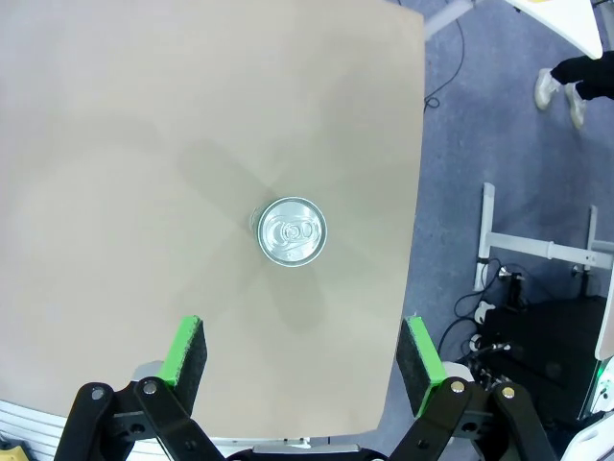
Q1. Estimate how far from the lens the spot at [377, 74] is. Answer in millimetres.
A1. 401 millimetres

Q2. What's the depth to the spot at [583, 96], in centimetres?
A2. 147.4 centimetres

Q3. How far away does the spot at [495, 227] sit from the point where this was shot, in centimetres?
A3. 153.0 centimetres

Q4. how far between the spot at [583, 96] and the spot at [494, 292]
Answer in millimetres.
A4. 1336 millimetres

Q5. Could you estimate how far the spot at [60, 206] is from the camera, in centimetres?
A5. 32.8 centimetres

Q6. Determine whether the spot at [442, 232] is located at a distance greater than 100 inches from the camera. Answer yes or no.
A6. no

